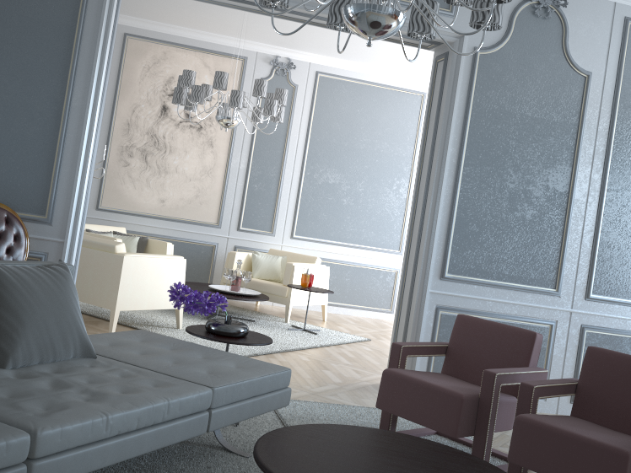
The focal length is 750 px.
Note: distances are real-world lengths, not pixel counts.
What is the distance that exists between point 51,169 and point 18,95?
427 mm

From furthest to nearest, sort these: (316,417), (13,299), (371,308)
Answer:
(371,308) → (316,417) → (13,299)

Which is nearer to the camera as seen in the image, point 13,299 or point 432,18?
point 13,299

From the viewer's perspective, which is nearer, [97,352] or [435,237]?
[97,352]

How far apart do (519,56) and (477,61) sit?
30 cm

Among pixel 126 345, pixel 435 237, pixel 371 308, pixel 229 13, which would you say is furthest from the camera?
pixel 371 308

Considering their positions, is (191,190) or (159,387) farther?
(191,190)

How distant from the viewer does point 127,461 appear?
2760 mm

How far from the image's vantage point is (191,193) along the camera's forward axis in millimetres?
7794

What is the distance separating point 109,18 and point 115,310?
201cm

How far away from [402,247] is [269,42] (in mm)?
2684

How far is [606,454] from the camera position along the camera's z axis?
2.69 meters

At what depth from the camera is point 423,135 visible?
4.83 meters

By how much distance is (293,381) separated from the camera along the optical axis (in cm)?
456

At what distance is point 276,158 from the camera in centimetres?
799

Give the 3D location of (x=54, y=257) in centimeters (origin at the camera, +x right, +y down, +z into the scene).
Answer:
(-142, 11, 403)

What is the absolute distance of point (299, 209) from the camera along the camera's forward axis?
8.09 meters

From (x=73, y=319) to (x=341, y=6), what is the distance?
161 cm

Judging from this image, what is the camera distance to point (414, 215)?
478 centimetres

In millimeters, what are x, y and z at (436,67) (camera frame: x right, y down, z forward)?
(775, -1080, 4756)

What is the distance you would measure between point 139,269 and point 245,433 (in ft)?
7.34

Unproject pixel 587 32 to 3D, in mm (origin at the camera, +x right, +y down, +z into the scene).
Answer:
(1734, -1301, 4748)

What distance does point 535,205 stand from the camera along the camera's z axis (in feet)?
15.5
